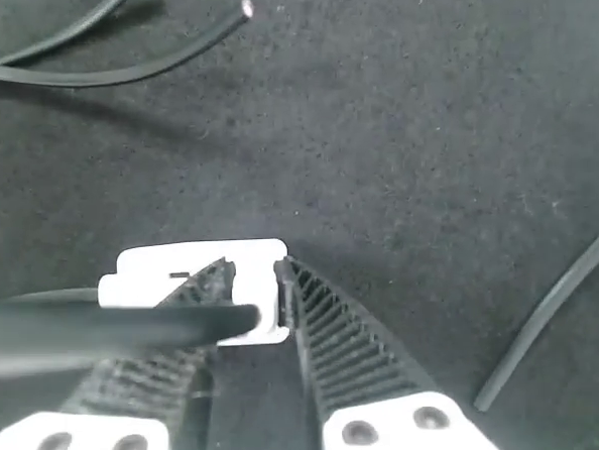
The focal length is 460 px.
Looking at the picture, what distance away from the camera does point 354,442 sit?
7.7 centimetres

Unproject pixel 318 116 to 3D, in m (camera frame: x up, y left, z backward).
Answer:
(0.037, -0.006, -0.155)

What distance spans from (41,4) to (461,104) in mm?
147

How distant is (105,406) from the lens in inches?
3.15

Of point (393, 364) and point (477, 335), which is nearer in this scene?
point (393, 364)

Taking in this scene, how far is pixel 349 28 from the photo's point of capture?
6.15 inches

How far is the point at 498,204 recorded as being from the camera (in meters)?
0.154

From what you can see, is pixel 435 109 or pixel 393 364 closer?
pixel 393 364

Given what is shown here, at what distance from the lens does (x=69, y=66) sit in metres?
0.153

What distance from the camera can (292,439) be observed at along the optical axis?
149 mm

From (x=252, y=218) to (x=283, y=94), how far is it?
0.044 m

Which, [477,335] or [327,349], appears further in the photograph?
[477,335]

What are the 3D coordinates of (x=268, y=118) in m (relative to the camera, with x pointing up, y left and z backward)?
(0.036, 0.010, -0.154)

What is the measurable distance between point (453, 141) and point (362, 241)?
0.046 meters

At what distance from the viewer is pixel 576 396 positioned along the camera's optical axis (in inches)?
5.99

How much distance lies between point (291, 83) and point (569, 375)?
0.132 m

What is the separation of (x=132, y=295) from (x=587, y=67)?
6.50 inches

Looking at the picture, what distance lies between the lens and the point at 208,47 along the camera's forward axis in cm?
15.3

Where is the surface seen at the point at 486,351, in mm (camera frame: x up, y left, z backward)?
(-41, -61, -152)

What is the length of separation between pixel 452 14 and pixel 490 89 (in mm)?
29

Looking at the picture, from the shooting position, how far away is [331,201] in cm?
15.3
